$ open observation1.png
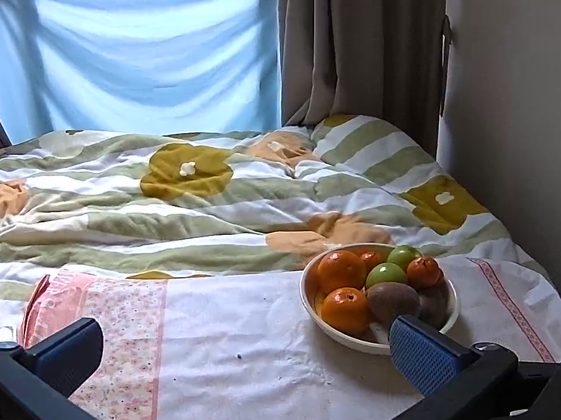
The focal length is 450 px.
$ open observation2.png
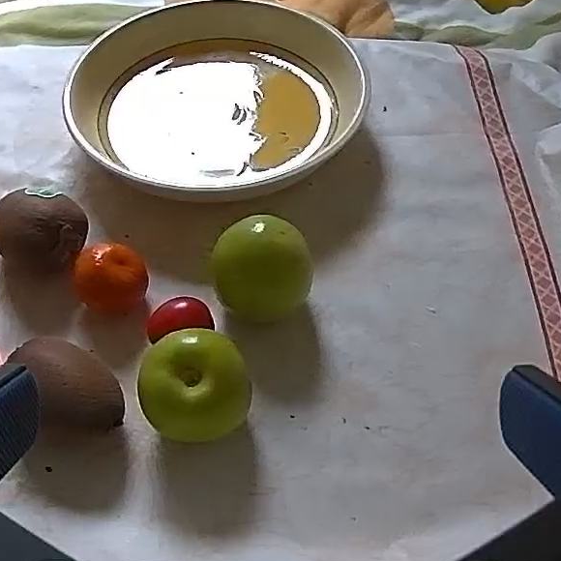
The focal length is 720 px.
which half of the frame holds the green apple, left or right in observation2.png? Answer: Left
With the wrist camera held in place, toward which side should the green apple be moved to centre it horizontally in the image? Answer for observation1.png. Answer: Left
